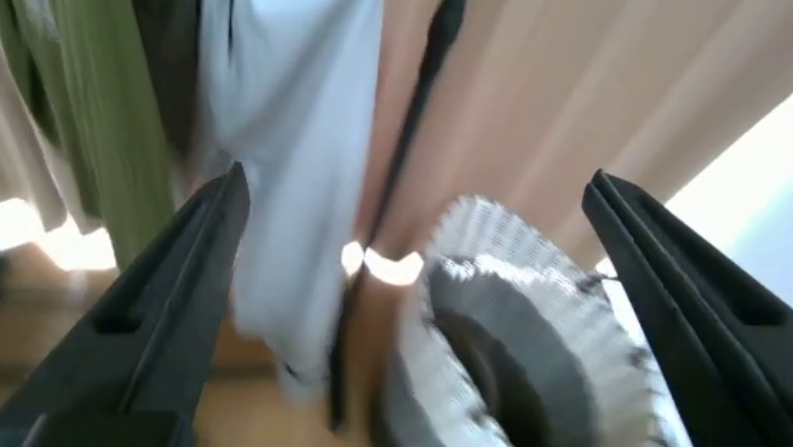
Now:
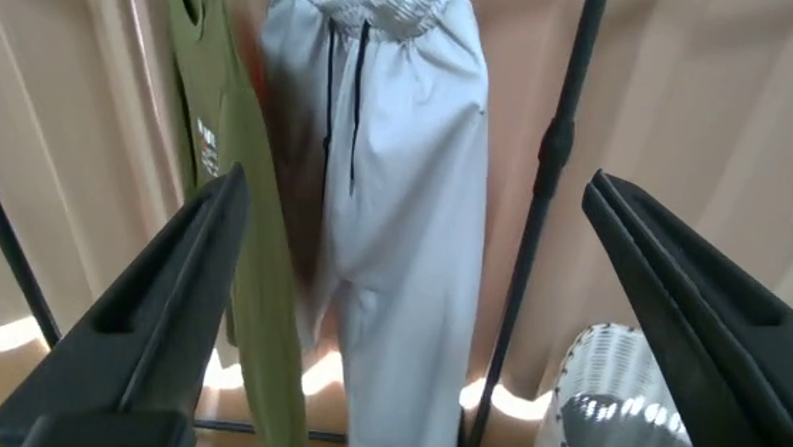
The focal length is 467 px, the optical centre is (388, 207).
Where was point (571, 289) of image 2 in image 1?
[446, 163]
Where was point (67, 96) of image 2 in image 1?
out of view
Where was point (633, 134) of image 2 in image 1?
[518, 14]
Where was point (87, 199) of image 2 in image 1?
out of view
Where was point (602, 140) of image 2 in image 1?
[489, 17]
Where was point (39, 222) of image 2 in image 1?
out of view
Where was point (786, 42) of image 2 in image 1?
out of view
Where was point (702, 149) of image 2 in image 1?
[576, 34]
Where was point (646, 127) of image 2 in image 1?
[531, 8]
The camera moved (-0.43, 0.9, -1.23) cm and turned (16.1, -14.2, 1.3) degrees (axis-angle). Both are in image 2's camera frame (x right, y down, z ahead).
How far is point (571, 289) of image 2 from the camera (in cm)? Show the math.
Same point in image 1: (446, 163)
Lens distortion: small
With the camera's turn undone = (446, 163) rotated by (-16.1, 14.2, -1.3) degrees = (573, 295)
Parallax in y = 295 - 289 = 6 px, too small to triangulate
Depth by eye: about 92.4 cm
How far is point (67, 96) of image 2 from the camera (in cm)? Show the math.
Same point in image 1: out of view, so can't triangulate
Depth by eye: about 76.8 cm
